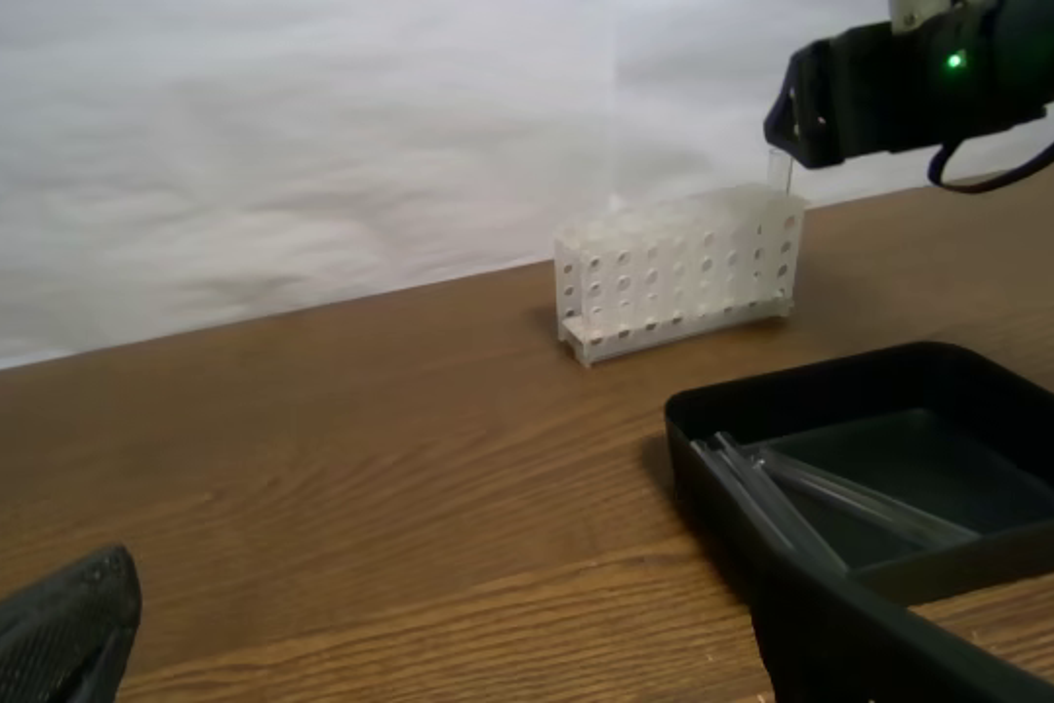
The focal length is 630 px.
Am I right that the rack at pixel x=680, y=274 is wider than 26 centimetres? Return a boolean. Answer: false
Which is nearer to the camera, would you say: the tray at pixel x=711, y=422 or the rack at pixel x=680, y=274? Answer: tray
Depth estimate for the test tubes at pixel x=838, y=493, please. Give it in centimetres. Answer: 33.0
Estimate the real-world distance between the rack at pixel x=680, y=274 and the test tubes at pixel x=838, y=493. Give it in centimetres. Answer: 19.2
